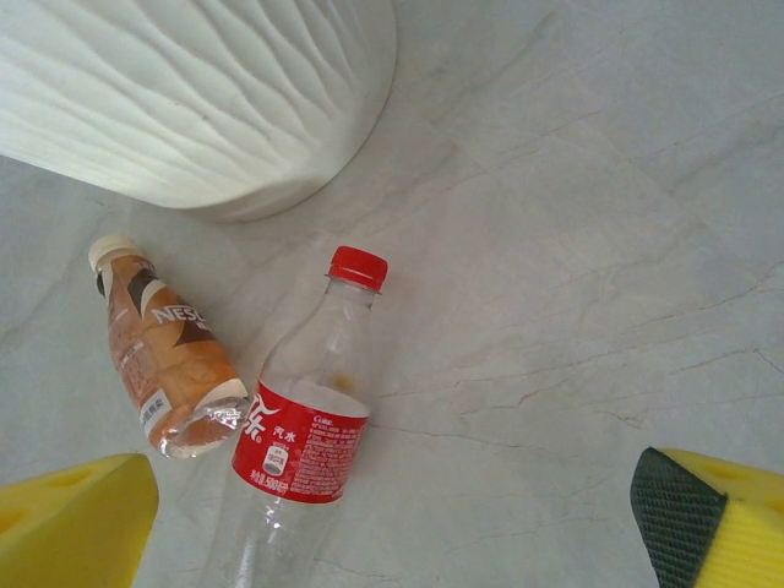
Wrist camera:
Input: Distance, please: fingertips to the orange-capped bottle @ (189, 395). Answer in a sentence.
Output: That's about 18.7 cm.
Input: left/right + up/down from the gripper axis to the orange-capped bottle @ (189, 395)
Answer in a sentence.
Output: Go 10.4 cm left and 8.3 cm down.
